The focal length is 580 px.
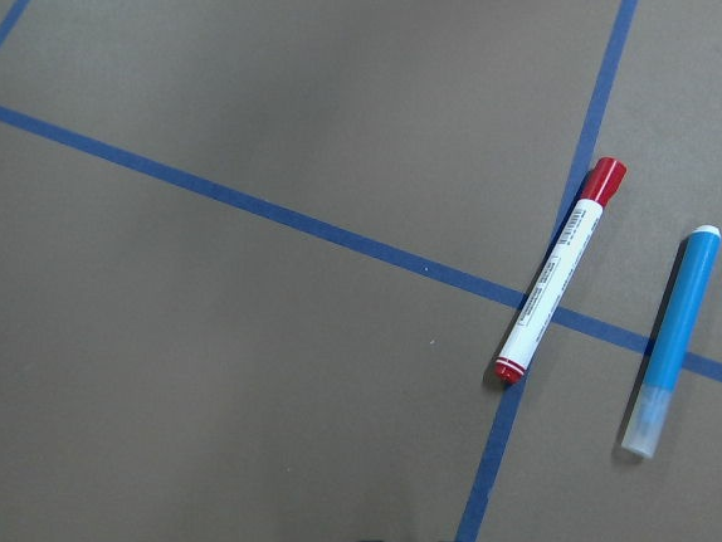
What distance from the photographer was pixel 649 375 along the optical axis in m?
0.308

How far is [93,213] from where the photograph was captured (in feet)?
1.185

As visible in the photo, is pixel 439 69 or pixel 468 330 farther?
pixel 439 69

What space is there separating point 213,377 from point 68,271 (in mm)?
114

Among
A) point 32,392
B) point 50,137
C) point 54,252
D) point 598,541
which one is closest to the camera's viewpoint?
point 598,541

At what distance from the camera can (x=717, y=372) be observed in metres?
0.315

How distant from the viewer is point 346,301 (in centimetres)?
33.7

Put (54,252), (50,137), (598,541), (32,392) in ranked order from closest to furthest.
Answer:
(598,541) < (32,392) < (54,252) < (50,137)

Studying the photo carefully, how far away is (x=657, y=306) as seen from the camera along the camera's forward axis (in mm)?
327

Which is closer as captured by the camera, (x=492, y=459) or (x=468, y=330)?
(x=492, y=459)

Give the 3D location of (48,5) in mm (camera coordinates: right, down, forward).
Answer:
(-224, -190, 410)

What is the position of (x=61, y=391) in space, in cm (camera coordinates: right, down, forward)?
(-17.0, 6.9, 33.0)

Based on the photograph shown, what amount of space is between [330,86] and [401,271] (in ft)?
0.442

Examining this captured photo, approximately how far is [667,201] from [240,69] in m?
0.282

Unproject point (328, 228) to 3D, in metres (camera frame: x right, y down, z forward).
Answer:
(-0.019, -0.026, 0.350)

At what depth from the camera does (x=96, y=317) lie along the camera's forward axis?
1.121 ft

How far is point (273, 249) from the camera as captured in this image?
0.348m

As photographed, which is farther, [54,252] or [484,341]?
[54,252]

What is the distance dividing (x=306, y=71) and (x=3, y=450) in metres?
0.290

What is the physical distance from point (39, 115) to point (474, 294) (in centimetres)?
30.7

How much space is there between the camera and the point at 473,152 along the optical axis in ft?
1.180

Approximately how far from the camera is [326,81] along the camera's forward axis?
0.379m

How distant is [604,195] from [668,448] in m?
0.141
